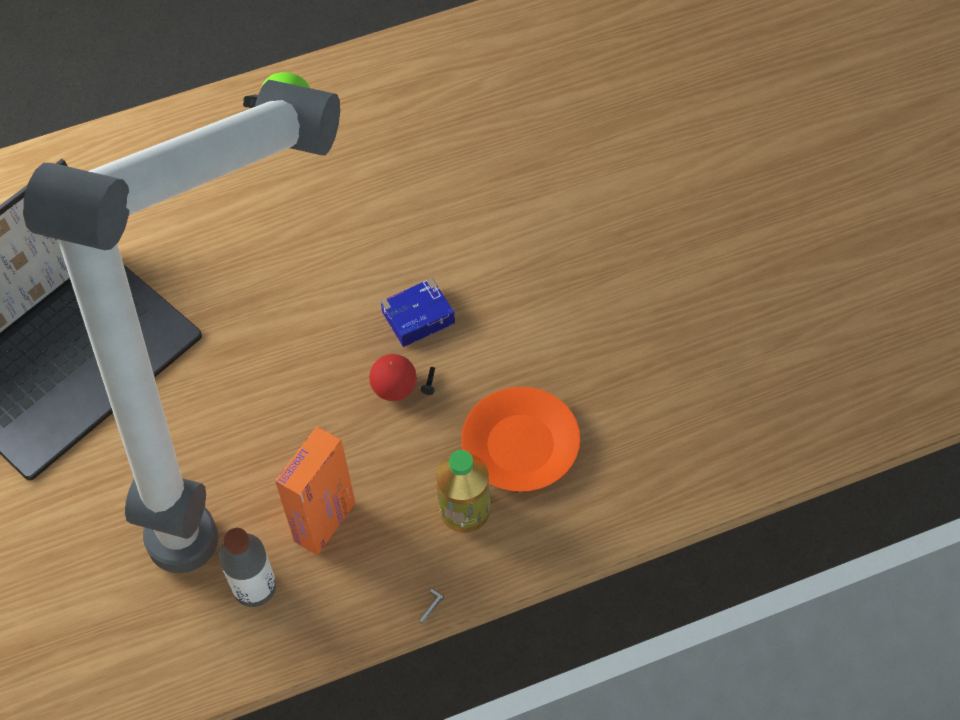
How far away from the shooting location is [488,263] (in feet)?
7.58

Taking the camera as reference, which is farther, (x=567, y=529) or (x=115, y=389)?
(x=567, y=529)

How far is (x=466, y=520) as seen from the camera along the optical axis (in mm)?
2058

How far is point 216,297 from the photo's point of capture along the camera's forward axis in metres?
2.29

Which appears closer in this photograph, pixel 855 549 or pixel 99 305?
pixel 99 305

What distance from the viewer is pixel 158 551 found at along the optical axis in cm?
205.0

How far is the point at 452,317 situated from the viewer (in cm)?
224.3

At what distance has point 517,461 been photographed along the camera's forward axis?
2137 mm

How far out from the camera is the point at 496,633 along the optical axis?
267.0 centimetres

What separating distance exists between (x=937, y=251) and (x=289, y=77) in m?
0.97

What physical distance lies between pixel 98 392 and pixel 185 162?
2.195ft

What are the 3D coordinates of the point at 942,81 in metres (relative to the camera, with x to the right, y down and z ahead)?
(0.723, -0.436, 2.465)

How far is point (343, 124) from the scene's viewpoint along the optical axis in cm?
245.6

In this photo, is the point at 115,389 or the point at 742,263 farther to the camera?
the point at 742,263

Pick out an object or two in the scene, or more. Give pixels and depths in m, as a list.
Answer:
- box (417,312): 2.235 m

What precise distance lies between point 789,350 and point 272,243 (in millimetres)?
771

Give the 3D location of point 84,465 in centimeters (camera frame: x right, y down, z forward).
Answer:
(-54.2, 14.4, 215.8)

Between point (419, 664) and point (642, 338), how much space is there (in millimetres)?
755
